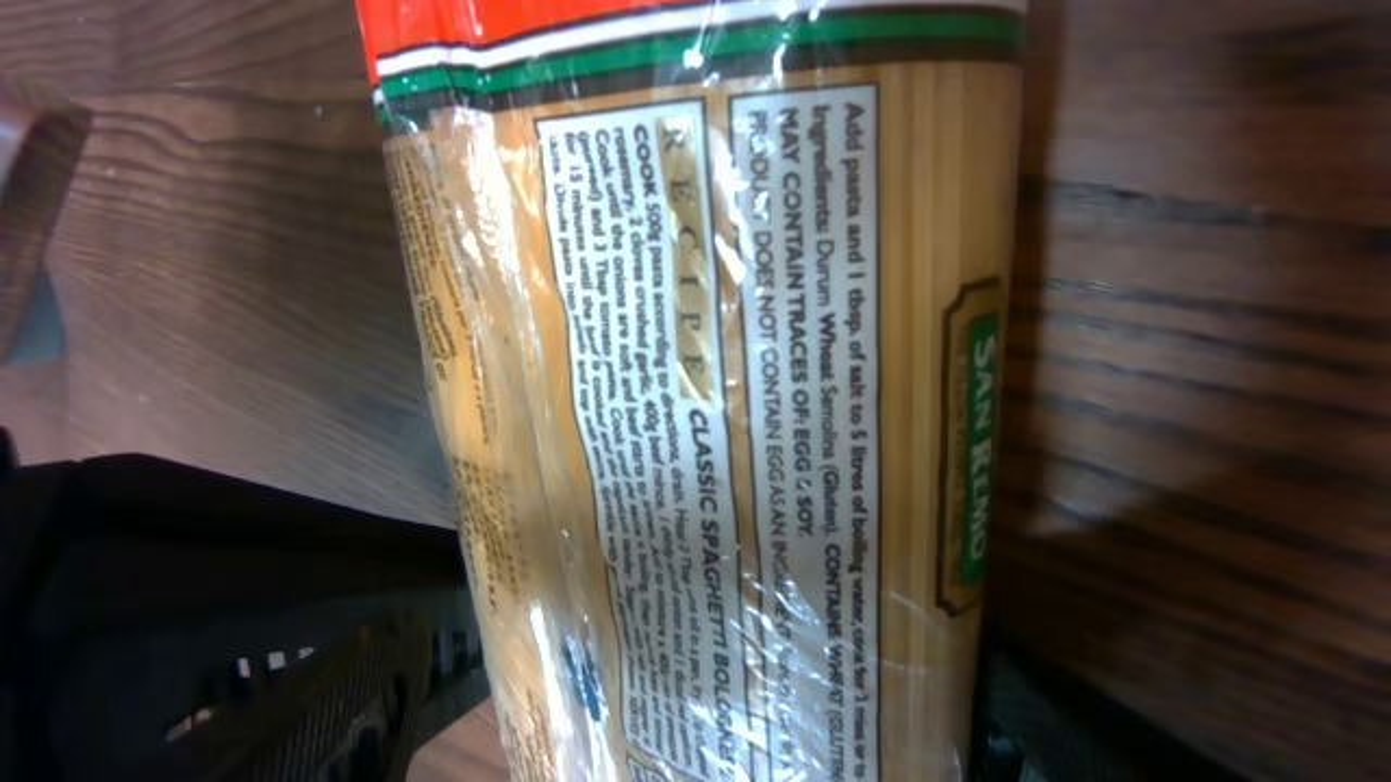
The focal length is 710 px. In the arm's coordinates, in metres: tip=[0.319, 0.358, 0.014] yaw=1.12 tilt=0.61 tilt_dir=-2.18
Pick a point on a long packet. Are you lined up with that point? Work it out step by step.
Long packet: at (703, 177)
Spot straight below the gripper: (687, 647)
Error right in the picture ≈ 0.010 m
Error up in the picture ≈ 0.062 m
Picture right, in the arm's axes = (cos(yaw), sin(yaw)) = (cos(1.12), sin(1.12)) = (0.436, 0.900)
Picture up, in the arm's axes = (-sin(yaw), cos(yaw)) = (-0.900, 0.436)
Move = error right × picture right + error up × picture up = 0.010 × (0.436, 0.900) + 0.062 × (-0.900, 0.436) = (-0.051, 0.036) m
New position = tip + move = (0.319, 0.358) + (-0.051, 0.036) = (0.268, 0.394) m
Distance to move = √((-0.051)² + 0.036²) = 0.062 m
Lined up (within 0.02 m)? 0.062 ≥ 0.02, so no
